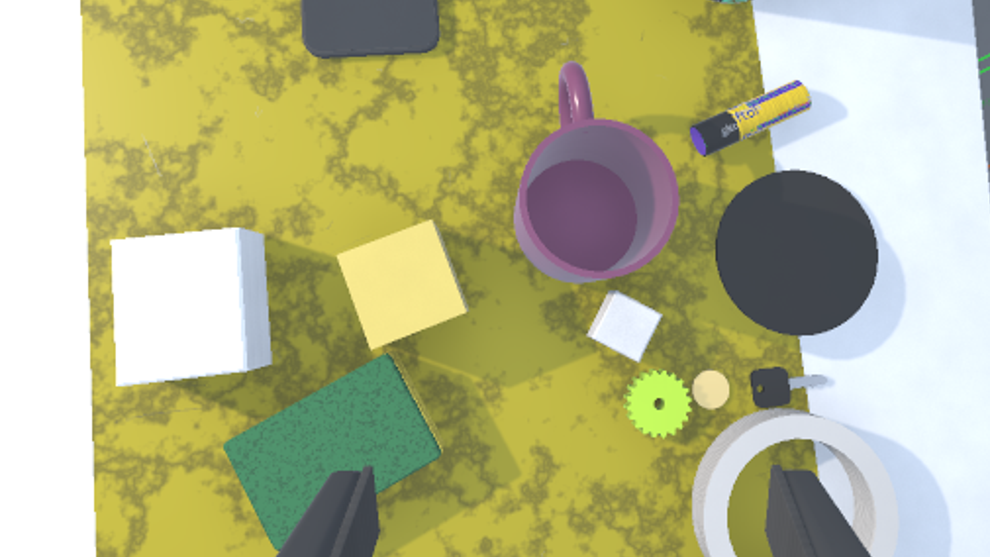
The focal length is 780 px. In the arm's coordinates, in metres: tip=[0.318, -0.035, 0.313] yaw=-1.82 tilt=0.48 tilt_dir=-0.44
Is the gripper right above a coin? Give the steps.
Coin: pixel (710, 389)
Going straight down, the gripper lands at: (519, 366)
Offset right in the picture ≈ 0.100 m
Offset up in the picture ≈ -0.014 m
Picture right, in the arm's axes = (cos(yaw), sin(yaw)) = (cos(-1.82), sin(-1.82)) = (-0.247, -0.969)
Picture up, in the arm's axes = (-sin(yaw), cos(yaw)) = (0.969, -0.247)
Move = offset right × picture right + offset up × picture up = 0.100 × (-0.247, -0.969) + (-0.014) × (0.969, -0.247) = (-0.038, -0.093) m
Target = tip + move = (0.318, -0.035) + (-0.038, -0.093) = (0.280, -0.128) m
Distance to move = √((-0.038)² + (-0.093)²) = 0.100 m
Lined up (within 0.02 m)? 0.100 ≥ 0.02, so no
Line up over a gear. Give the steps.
Gear: pixel (669, 403)
Going straight down, the gripper lands at: (519, 366)
Offset right in the picture ≈ 0.077 m
Offset up in the picture ≈ -0.019 m
Picture right, in the arm's axes = (cos(yaw), sin(yaw)) = (cos(-1.82), sin(-1.82)) = (-0.247, -0.969)
Picture up, in the arm's axes = (-sin(yaw), cos(yaw)) = (0.969, -0.247)
Move = offset right × picture right + offset up × picture up = 0.077 × (-0.247, -0.969) + (-0.019) × (0.969, -0.247) = (-0.037, -0.070) m
Target = tip + move = (0.318, -0.035) + (-0.037, -0.070) = (0.281, -0.105) m
Distance to move = √((-0.037)² + (-0.070)²) = 0.079 m
Lined up to begin with (within 0.02 m)? 0.079 ≥ 0.02, so no
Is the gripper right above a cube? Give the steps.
Cube: pixel (624, 324)
Going straight down, the gripper lands at: (519, 366)
Offset right in the picture ≈ 0.051 m
Offset up in the picture ≈ 0.021 m
Picture right, in the arm's axes = (cos(yaw), sin(yaw)) = (cos(-1.82), sin(-1.82)) = (-0.247, -0.969)
Picture up, in the arm's axes = (-sin(yaw), cos(yaw)) = (0.969, -0.247)
Move = offset right × picture right + offset up × picture up = 0.051 × (-0.247, -0.969) + 0.021 × (0.969, -0.247) = (0.008, -0.055) m
Target = tip + move = (0.318, -0.035) + (0.008, -0.055) = (0.326, -0.090) m
Distance to move = √(0.008² + (-0.055)²) = 0.056 m
Lined up (within 0.02 m)? 0.056 ≥ 0.02, so no
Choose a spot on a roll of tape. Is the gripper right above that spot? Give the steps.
Roll of tape: pixel (740, 450)
Going straight down, the gripper lands at: (519, 366)
Offset right in the picture ≈ 0.108 m
Offset up in the picture ≈ -0.041 m
Picture right, in the arm's axes = (cos(yaw), sin(yaw)) = (cos(-1.82), sin(-1.82)) = (-0.247, -0.969)
Picture up, in the arm's axes = (-sin(yaw), cos(yaw)) = (0.969, -0.247)
Move = offset right × picture right + offset up × picture up = 0.108 × (-0.247, -0.969) + (-0.041) × (0.969, -0.247) = (-0.066, -0.095) m
Target = tip + move = (0.318, -0.035) + (-0.066, -0.095) = (0.252, -0.130) m
Distance to move = √((-0.066)² + (-0.095)²) = 0.116 m
Lined up (within 0.02 m)? 0.116 ≥ 0.02, so no
